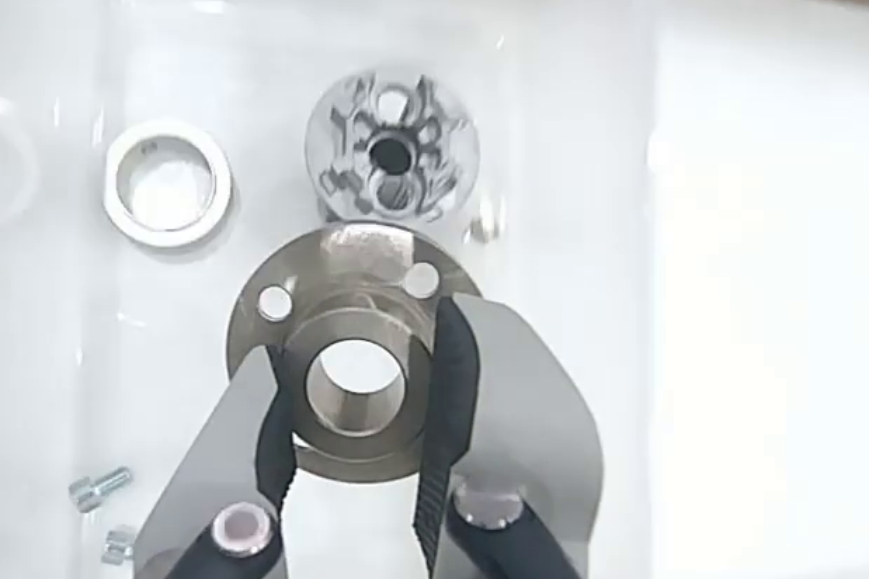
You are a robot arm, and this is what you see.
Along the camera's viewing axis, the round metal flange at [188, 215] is 0.27 metres out.
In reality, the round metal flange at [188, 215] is 0.05 metres wide.
